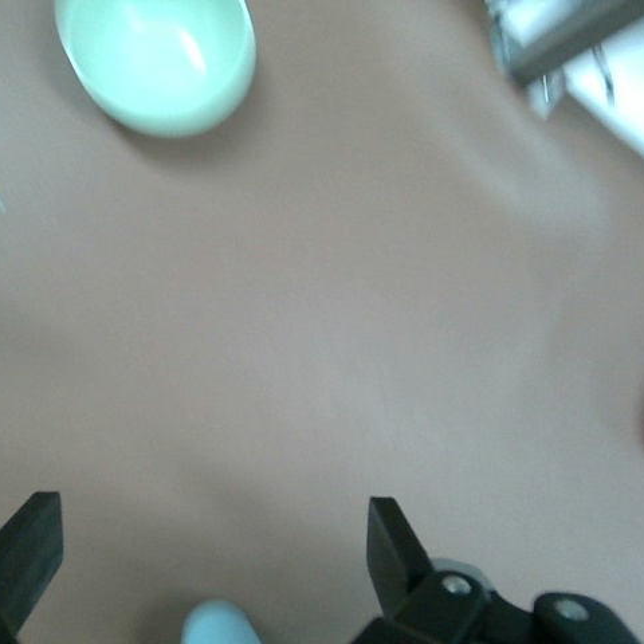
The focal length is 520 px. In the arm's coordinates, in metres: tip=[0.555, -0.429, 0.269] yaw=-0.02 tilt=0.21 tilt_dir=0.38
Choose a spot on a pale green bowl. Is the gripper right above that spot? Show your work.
Pale green bowl: pixel (157, 61)
Spot straight below the gripper: (173, 402)
Offset right in the picture ≈ -0.007 m
Offset up in the picture ≈ 0.273 m
Picture right, in the arm's axes = (cos(yaw), sin(yaw)) = (cos(-0.02), sin(-0.02)) = (1.000, -0.020)
Picture up, in the arm's axes = (-sin(yaw), cos(yaw)) = (0.020, 1.000)
Move = offset right × picture right + offset up × picture up = -0.007 × (1.000, -0.020) + 0.273 × (0.020, 1.000) = (-0.002, 0.273) m
New position = tip + move = (0.555, -0.429) + (-0.002, 0.273) = (0.553, -0.156) m
Length of the move = √((-0.002)² + 0.273²) = 0.273 m
Lined up (within 0.02 m)? 0.273 ≥ 0.02, so no
